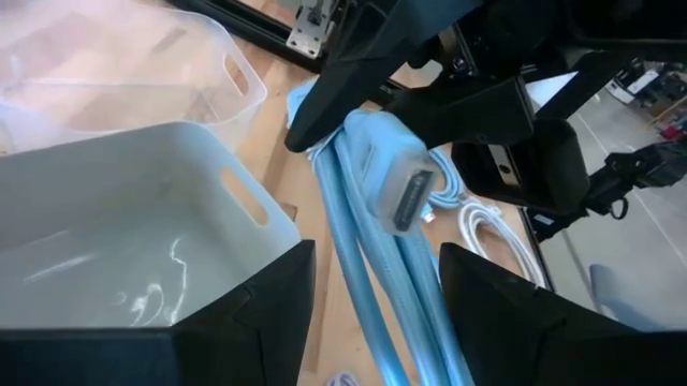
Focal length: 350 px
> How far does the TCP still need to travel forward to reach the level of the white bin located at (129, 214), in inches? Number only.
6.1
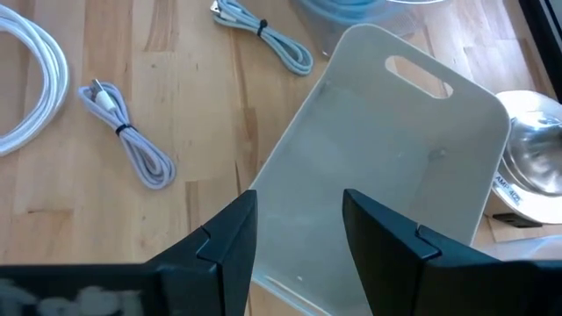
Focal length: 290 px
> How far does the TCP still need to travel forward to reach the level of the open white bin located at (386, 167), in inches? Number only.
6.0
